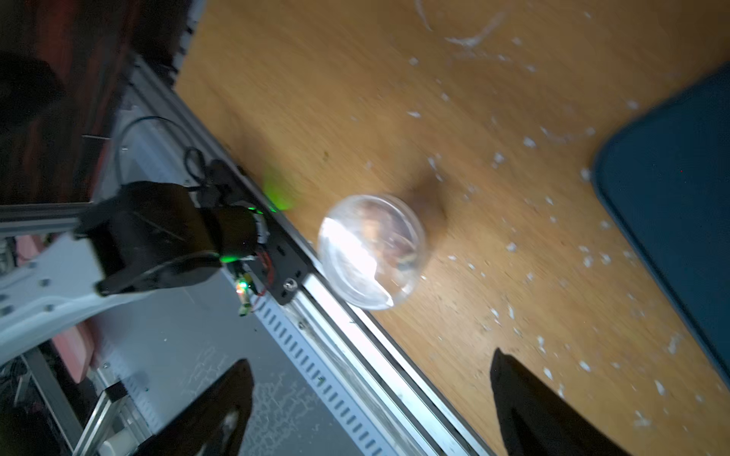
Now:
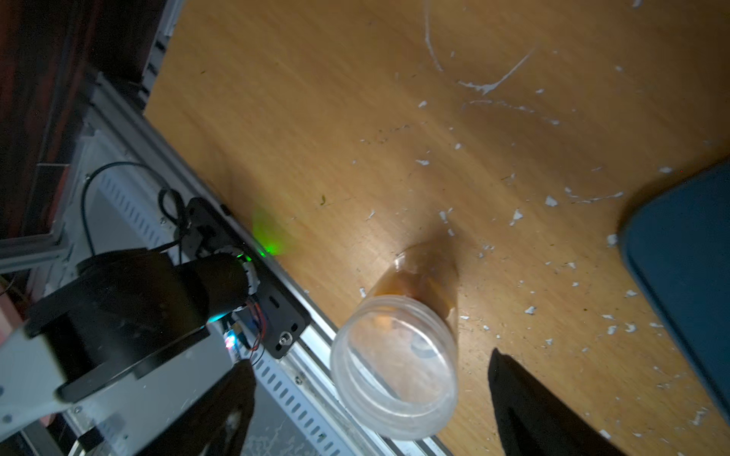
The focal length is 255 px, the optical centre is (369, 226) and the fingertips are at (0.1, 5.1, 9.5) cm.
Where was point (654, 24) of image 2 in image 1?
out of view
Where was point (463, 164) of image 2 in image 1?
[449, 113]
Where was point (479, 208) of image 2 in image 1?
[464, 153]
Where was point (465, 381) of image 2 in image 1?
[453, 321]
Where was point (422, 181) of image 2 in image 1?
[413, 132]
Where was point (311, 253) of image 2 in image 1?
[315, 205]
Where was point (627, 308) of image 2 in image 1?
[601, 239]
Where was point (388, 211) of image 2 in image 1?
[383, 162]
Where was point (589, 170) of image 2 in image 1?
[563, 110]
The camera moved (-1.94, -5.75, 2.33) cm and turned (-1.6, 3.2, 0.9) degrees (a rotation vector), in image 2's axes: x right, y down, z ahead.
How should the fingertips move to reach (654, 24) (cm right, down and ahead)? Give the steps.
Match in image 1: out of view, so can't triangulate
Depth by eye ~ 16.9 cm
Right of the camera ~ 19.0 cm
Down from the camera ~ -12.5 cm
Offset = (right, down, depth) - fingertips = (19.0, -12.5, 16.9) - (0.1, 5.1, 9.5) = (18.9, -17.6, 7.4) cm
Would closing now pinch that exact spot? no
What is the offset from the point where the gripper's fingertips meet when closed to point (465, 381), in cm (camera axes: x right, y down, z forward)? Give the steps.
Match in image 1: (453, 321)
Lens distortion: small
With the camera's turn undone = (453, 321) rotated by (1.6, -3.2, -0.9) degrees = (438, 310)
Parallax in y = 310 - 381 = -71 px
Pixels from centre = 310 - 226 = 84 px
Depth = (focal length * move down - pixels from centre * move ahead) / parallax = (255 * (-5.75) - 84 * 2.33) / (-71) = (-1466.25 - 195.72) / (-71) = -1661.97 / (-71) = 23.4 cm
Right of the camera ~ 8.8 cm
Down from the camera ~ 13.2 cm
Offset = (right, down, depth) - fingertips = (8.8, 13.2, 23.4) - (0.1, 5.1, 9.5) = (8.7, 8.1, 13.9) cm
Would closing now pinch that exact spot? no
